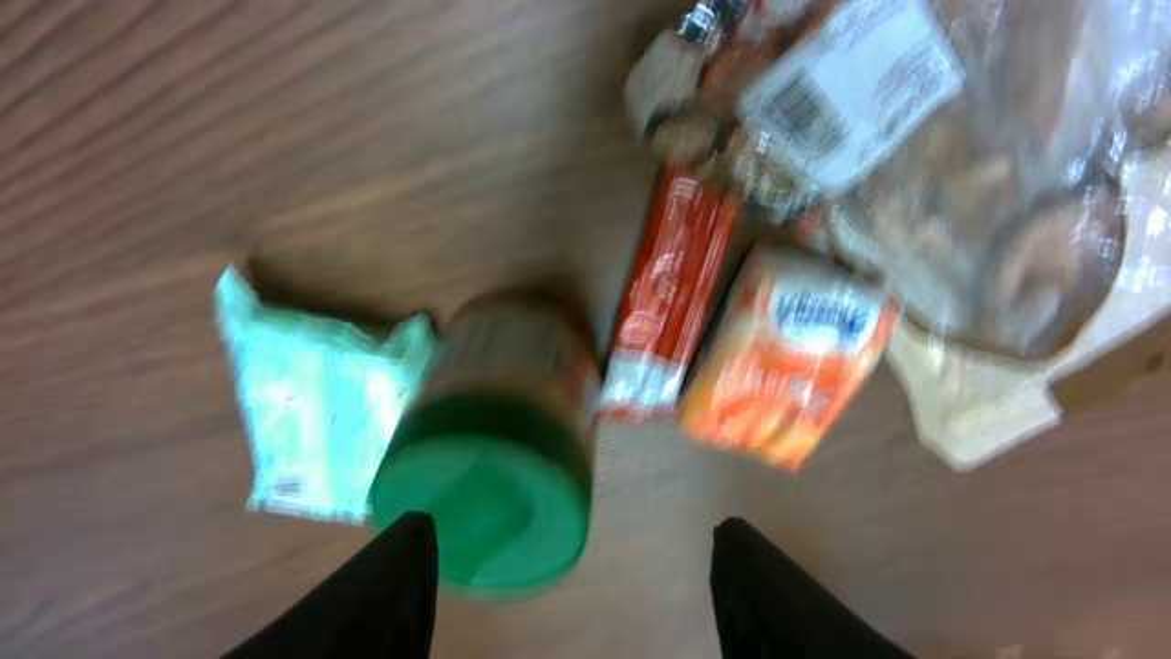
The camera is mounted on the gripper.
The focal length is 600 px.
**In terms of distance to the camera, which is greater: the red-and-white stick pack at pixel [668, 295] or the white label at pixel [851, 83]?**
The red-and-white stick pack is farther.

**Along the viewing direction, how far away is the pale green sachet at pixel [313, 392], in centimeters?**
About 22.7 cm.

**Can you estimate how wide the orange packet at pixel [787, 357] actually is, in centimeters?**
Somewhere near 5.5 cm.

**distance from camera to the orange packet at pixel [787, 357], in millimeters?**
Roughly 202 mm.

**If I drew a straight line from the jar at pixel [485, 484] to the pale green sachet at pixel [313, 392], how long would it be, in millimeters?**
Close to 100 mm.

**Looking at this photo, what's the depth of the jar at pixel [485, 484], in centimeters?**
Around 16.6 cm.

